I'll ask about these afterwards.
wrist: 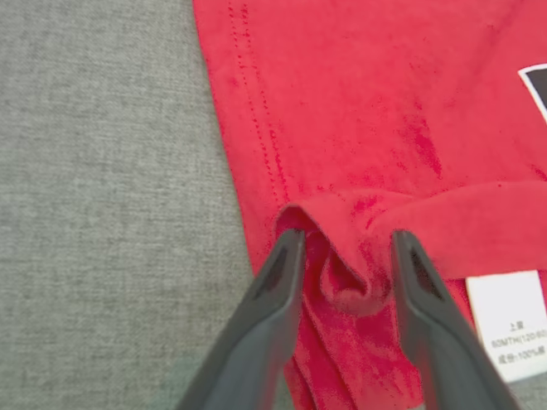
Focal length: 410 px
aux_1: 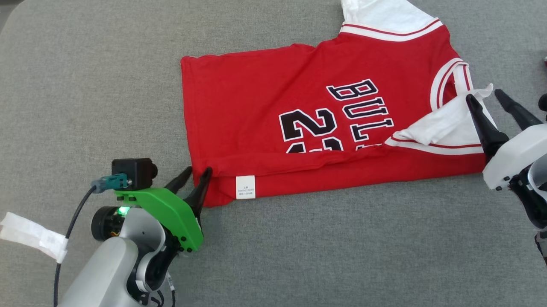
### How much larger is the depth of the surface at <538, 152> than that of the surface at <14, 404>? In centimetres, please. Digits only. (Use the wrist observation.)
4.9

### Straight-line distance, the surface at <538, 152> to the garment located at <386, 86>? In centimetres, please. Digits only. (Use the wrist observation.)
7.2

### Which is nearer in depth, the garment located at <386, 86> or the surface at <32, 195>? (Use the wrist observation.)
surface at <32, 195>

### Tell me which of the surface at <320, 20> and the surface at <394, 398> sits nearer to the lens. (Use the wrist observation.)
surface at <394, 398>

